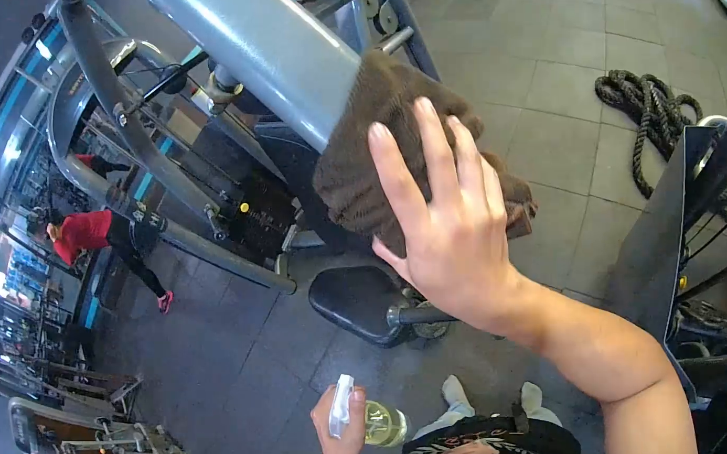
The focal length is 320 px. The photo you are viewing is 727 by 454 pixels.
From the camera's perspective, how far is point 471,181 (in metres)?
0.218

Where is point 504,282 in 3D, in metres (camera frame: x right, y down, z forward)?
(0.106, 0.044, 0.228)

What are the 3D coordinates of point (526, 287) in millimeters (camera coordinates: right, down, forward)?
(130, 51, 233)

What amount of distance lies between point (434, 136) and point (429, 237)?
0.070 metres

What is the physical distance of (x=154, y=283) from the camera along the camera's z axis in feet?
7.682

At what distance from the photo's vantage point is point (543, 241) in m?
1.370

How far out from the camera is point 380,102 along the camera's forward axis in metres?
0.218

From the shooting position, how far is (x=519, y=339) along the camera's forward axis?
22.5 cm

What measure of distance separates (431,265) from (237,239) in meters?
1.627

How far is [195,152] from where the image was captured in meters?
1.460

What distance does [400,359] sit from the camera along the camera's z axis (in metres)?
1.407

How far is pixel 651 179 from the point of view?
1.100 m

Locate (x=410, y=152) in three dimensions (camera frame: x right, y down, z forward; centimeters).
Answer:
(3.2, -5.1, 21.4)

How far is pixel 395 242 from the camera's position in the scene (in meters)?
0.236
